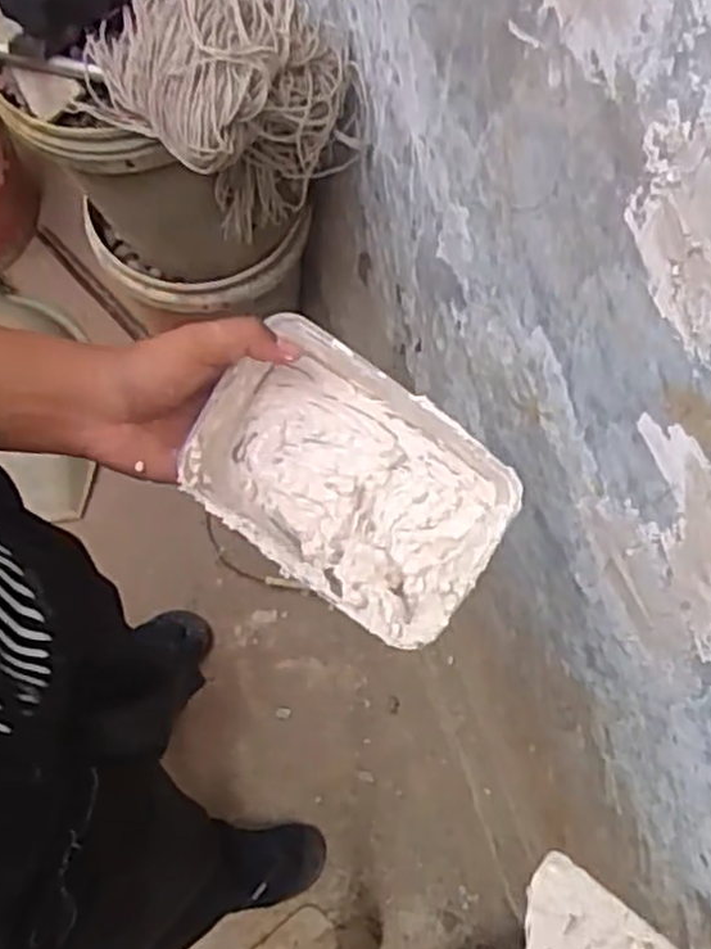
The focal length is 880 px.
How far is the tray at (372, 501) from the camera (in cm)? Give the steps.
Edges: (212, 391), (484, 572)
True size: about 18.1 cm
Size in the image = sqrt((484 - 212)^2 + (572 - 391)^2) = 327 px
Distance = focal length * true size / size in the image = 880 * 18.1 / 327 = 48.7 cm
